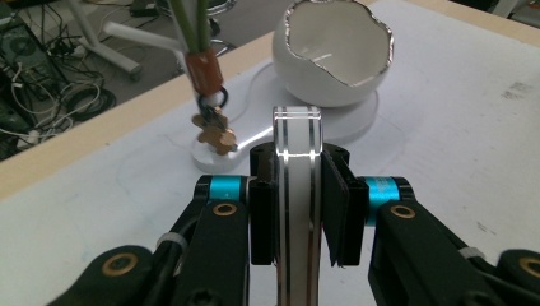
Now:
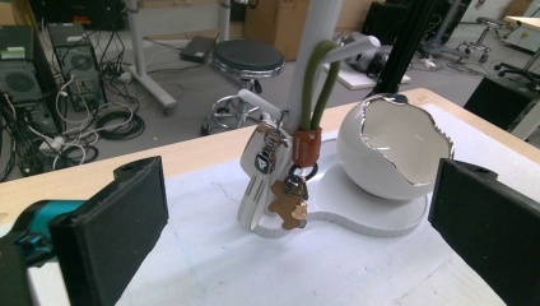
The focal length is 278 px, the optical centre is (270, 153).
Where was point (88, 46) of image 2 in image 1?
[22, 26]
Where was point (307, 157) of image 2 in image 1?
[207, 83]
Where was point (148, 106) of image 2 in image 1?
[113, 77]
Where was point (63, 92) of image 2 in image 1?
[16, 84]
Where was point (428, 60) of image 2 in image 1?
out of view
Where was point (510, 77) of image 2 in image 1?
out of view
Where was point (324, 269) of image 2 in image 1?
hidden
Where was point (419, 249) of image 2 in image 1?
[372, 149]
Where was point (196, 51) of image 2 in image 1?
[146, 3]
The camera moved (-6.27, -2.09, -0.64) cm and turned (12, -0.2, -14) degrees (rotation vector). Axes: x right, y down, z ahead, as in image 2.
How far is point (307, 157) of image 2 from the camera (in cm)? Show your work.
In image 1: (207, 83)
Lens distortion: small
Corrected for the turn = (207, 83) rotated by (-12, 0.2, 14) degrees = (221, 130)
Disparity in x = 221 − 307 = -86 px
Pixels from centre = 221 − 270 = -49 px
Depth = (focal length × move right − pixels from centre × move ahead) / disparity = (278 × (-6.27) − (-49) × (-0.64)) / (-86) = (-1743.06 − 31.36) / (-86) = -1774.42 / (-86) = 20.6 cm
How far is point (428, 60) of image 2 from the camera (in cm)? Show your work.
In image 1: out of view, so can't triangulate
Depth ≈ 287.1 cm
